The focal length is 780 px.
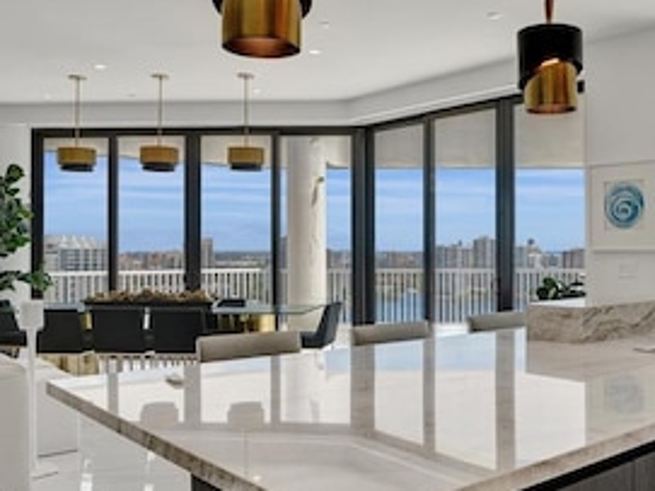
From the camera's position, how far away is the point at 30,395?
4104mm

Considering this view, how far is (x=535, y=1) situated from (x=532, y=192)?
7.38 feet

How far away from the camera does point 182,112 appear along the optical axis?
346 inches

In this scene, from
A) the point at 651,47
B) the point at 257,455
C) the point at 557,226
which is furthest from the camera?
the point at 557,226

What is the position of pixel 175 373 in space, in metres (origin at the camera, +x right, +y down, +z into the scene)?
(-0.41, 0.36, 2.31)

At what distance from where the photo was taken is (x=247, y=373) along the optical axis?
7.60 feet

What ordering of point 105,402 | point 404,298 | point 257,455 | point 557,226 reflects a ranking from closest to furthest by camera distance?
1. point 257,455
2. point 105,402
3. point 557,226
4. point 404,298

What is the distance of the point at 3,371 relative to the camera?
3929 millimetres

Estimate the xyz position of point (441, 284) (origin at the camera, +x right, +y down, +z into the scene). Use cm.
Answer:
(115, 38, 758)

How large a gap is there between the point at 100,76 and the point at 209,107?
4.70 feet

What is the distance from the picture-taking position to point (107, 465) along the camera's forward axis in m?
4.74

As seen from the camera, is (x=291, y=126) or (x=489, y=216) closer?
(x=489, y=216)

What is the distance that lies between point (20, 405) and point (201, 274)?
5.11 metres

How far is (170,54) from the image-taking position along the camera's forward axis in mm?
6603

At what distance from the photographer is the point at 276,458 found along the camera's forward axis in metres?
1.40

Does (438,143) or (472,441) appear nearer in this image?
(472,441)

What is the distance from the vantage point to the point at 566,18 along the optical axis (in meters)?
4.99

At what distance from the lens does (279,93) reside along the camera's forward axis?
318 inches

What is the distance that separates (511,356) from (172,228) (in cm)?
701

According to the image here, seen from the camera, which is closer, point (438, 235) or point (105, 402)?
point (105, 402)

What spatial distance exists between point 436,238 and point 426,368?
17.7ft

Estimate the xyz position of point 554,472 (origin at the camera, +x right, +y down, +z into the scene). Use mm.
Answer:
(396, 395, 1297)

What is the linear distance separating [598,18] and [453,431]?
14.0 ft
